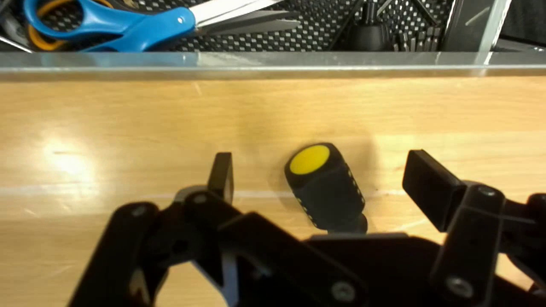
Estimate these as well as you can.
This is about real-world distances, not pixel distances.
The point at <432, 190> and the point at <106, 253> sit about 12.7 cm from each other.
The range from the camera to the point at <435, 190> is 13.4 cm.
From the lens, the point at <432, 190> is about 13.7 cm away.
